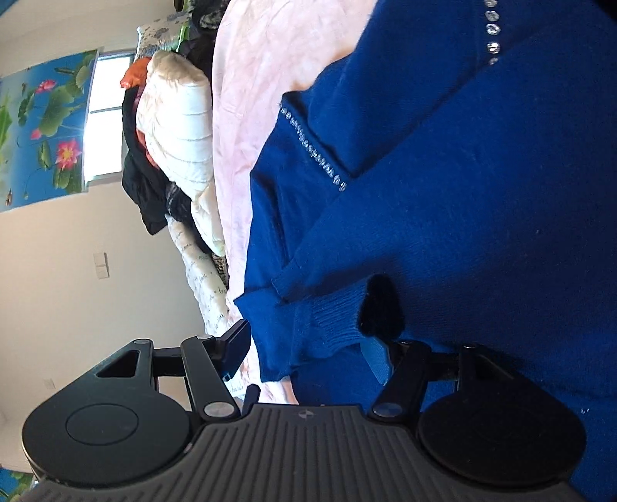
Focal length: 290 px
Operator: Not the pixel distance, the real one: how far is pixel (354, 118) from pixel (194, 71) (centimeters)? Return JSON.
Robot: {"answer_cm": 47.0}
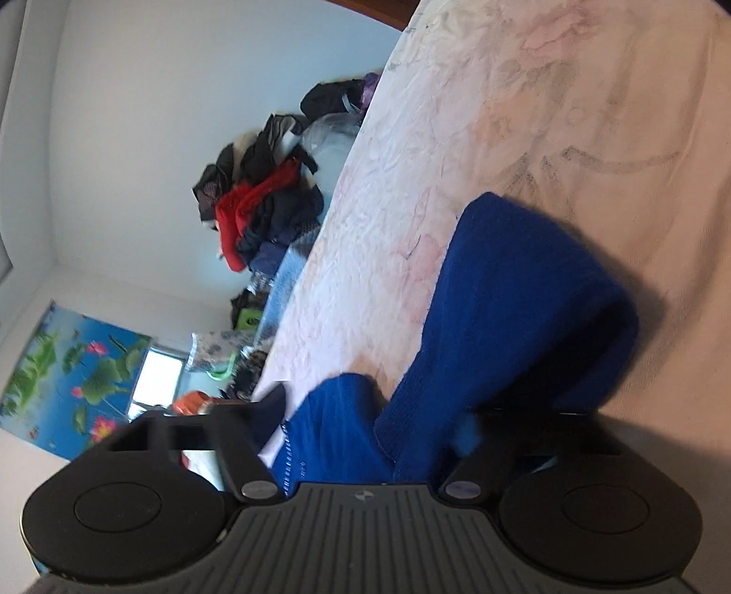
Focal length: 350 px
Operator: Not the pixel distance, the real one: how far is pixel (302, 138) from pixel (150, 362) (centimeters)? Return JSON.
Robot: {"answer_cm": 199.3}
